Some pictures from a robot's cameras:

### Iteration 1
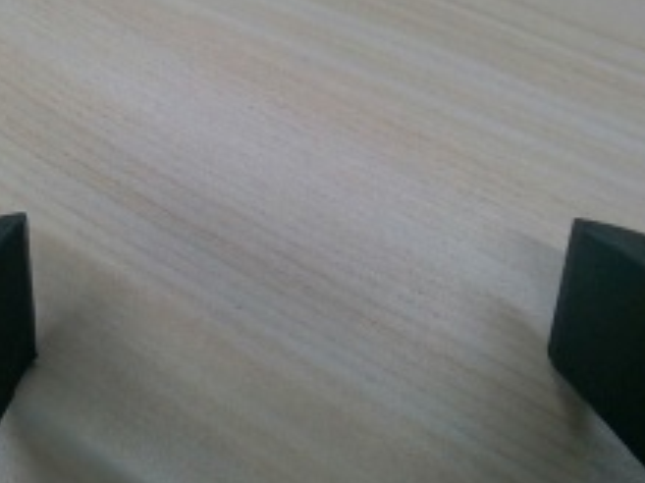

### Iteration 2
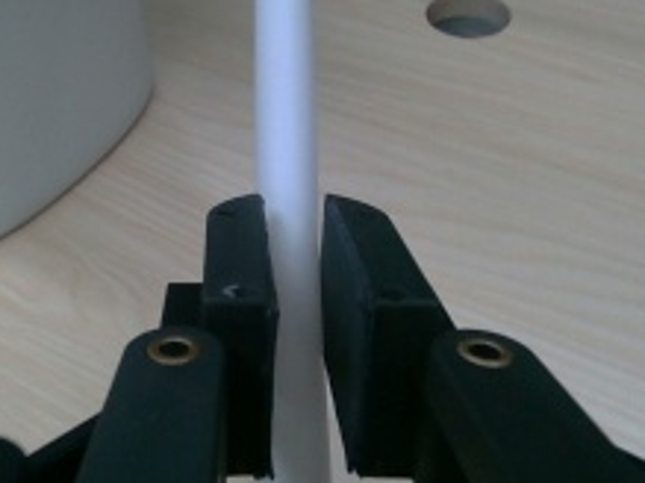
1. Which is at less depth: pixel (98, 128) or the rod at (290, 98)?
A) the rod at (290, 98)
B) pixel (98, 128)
A
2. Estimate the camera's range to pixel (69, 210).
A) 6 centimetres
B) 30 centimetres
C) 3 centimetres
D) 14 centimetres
B
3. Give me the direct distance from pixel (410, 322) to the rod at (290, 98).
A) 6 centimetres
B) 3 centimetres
A
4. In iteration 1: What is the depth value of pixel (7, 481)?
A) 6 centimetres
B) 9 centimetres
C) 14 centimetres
B
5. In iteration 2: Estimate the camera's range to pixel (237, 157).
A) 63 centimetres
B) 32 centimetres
B
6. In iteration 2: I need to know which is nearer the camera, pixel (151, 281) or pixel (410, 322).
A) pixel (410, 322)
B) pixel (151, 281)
A
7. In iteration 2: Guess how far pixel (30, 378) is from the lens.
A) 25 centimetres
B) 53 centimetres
A
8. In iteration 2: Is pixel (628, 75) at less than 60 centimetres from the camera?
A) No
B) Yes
B
